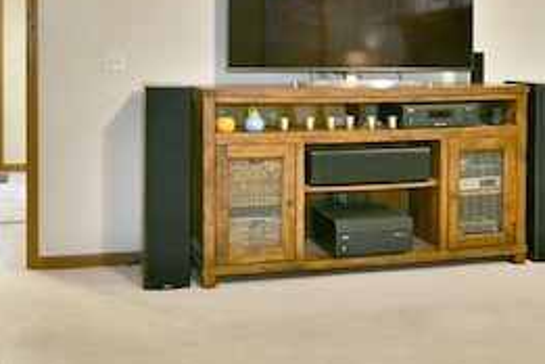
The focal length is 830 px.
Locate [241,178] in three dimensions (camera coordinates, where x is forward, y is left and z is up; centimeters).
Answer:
(405, 15, 2)

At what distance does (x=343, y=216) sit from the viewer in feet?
14.1

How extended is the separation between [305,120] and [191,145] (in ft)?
2.12

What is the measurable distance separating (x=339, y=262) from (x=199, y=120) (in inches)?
38.9

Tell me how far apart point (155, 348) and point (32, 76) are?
1691 millimetres

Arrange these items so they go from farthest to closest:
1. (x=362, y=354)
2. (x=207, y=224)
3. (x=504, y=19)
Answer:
1. (x=504, y=19)
2. (x=207, y=224)
3. (x=362, y=354)

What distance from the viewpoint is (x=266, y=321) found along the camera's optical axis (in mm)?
3578

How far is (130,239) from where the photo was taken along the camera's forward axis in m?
4.50

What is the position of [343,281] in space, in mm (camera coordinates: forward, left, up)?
(4183, -353, -480)

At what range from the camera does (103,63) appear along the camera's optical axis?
432 cm

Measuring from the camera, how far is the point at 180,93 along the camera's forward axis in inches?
154

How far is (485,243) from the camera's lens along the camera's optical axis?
4.45 meters

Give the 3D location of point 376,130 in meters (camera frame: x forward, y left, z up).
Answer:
(4.21, -0.53, 0.26)

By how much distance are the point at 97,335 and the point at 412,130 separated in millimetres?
1845

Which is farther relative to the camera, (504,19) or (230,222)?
(504,19)

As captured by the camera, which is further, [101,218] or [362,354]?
[101,218]

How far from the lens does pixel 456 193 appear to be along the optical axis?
14.3ft

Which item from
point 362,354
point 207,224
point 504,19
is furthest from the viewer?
point 504,19

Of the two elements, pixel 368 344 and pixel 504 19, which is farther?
pixel 504 19

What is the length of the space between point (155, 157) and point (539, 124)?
2056 mm

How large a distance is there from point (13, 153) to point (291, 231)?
452 cm

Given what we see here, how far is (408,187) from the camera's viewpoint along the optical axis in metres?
4.31

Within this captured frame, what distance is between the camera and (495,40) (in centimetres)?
487
